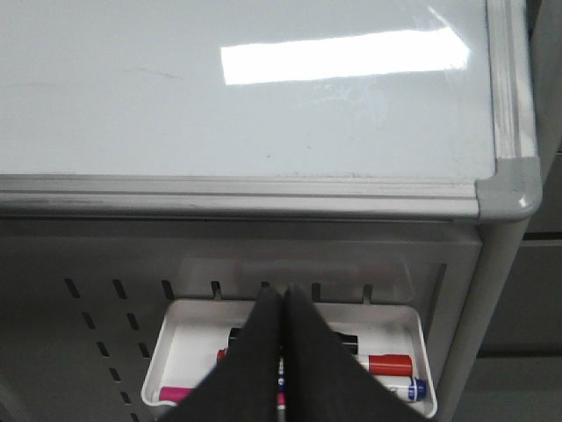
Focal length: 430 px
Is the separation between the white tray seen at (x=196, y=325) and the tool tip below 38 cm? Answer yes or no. yes
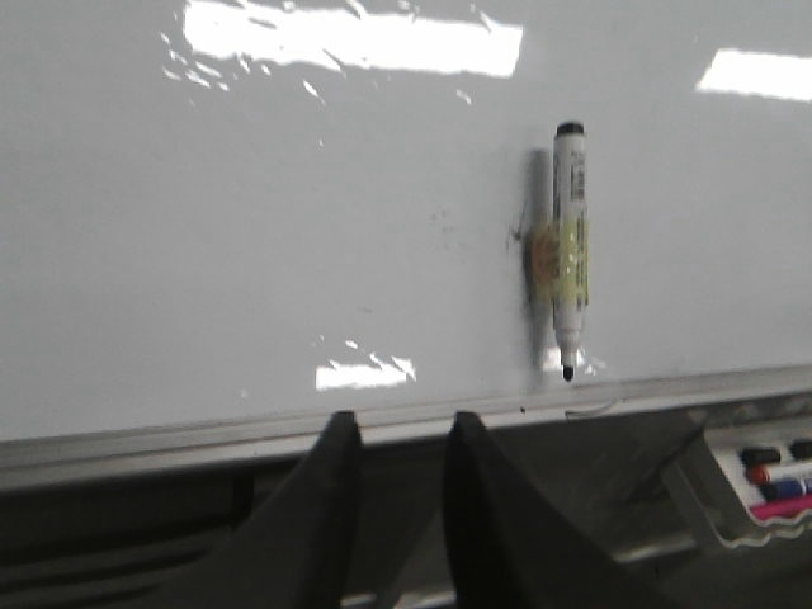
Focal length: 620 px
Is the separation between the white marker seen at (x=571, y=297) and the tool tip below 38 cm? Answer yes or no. yes
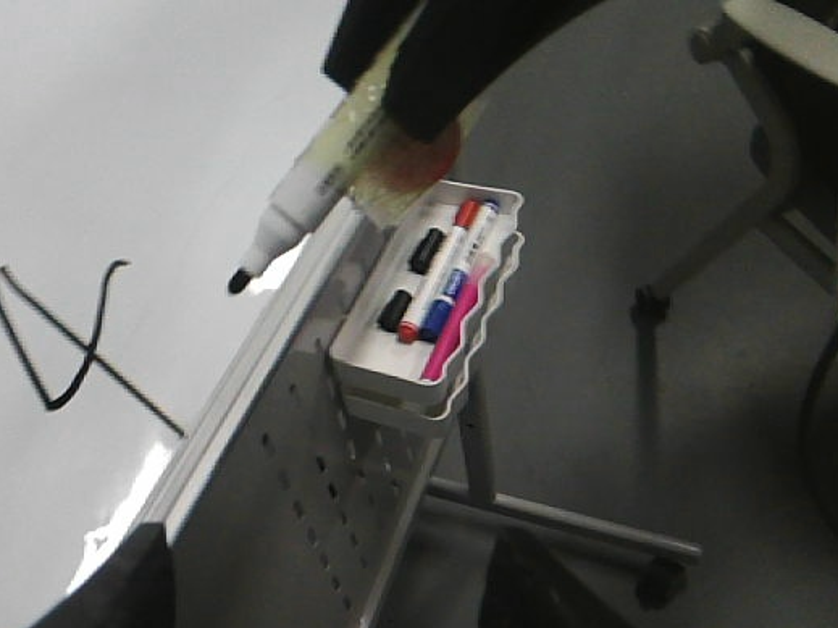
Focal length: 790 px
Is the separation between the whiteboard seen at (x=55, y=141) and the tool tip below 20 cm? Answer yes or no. no
